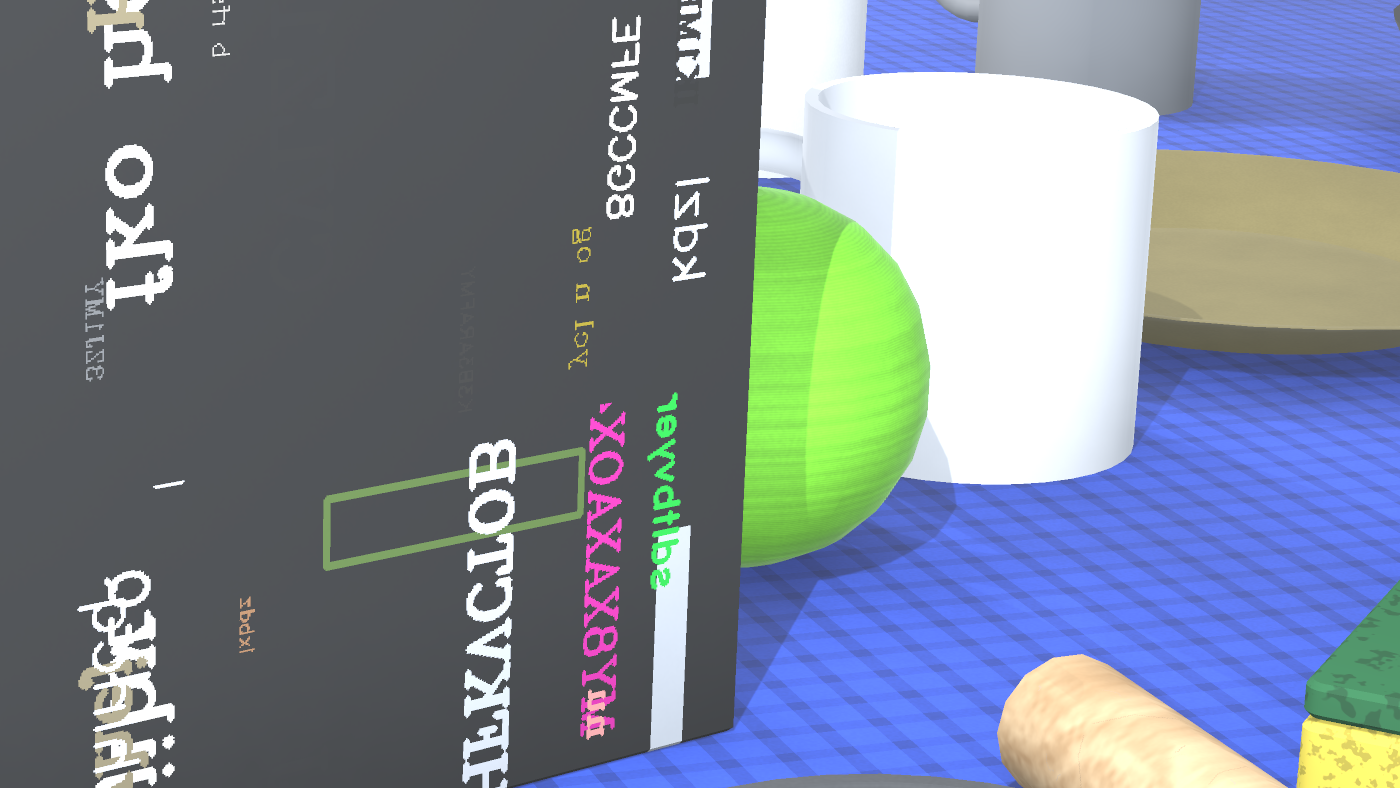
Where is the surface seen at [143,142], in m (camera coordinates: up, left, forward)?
(0.036, 0.080, 0.481)

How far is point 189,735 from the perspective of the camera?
1.676ft

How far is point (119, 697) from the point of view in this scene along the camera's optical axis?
0.501 meters

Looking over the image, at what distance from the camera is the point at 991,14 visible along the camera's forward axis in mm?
1161

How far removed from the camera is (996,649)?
0.630 m

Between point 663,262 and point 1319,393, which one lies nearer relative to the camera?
point 663,262

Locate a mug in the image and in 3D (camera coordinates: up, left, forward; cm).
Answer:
[999,253], at (3.0, -6.5, 71.7)

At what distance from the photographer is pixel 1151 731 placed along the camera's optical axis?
52.4cm

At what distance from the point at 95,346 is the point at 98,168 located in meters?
0.026

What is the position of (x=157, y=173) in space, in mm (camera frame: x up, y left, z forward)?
(32, 79, 483)

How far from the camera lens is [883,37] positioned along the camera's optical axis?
1.287 metres

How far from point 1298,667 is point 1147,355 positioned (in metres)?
0.224

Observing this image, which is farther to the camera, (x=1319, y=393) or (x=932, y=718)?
(x=1319, y=393)

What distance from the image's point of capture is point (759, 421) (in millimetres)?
630

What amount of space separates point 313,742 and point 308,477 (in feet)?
0.145

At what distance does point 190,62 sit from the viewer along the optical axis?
0.482 m

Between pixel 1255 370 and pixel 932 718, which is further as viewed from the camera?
pixel 1255 370

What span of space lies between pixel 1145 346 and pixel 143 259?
415 millimetres
